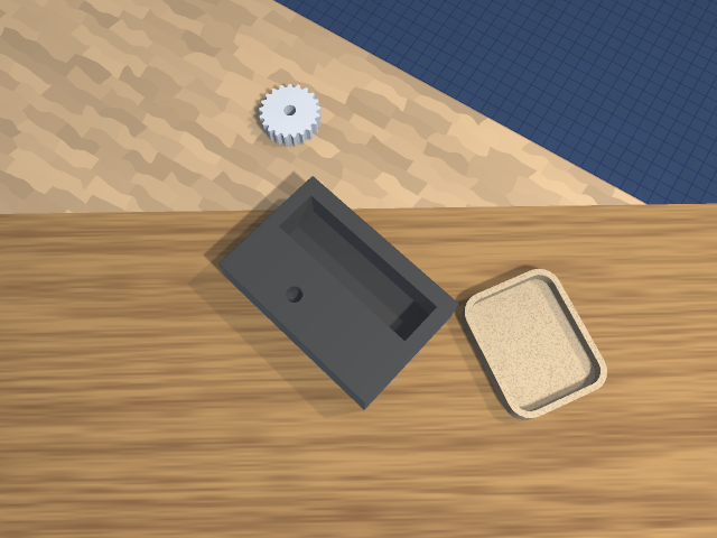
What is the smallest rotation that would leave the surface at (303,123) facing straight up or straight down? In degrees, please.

1

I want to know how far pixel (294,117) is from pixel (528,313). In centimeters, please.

19.4

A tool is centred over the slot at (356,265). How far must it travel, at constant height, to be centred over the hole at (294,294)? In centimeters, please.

3.9

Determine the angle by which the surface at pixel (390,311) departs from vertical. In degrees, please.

90

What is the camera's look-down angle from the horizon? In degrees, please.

72

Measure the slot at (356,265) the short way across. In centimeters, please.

2.7

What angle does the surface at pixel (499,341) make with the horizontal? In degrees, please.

0

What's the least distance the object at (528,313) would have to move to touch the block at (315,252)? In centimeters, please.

0.6

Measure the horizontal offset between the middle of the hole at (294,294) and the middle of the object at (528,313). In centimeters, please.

14.0

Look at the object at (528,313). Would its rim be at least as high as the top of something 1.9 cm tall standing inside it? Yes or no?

no

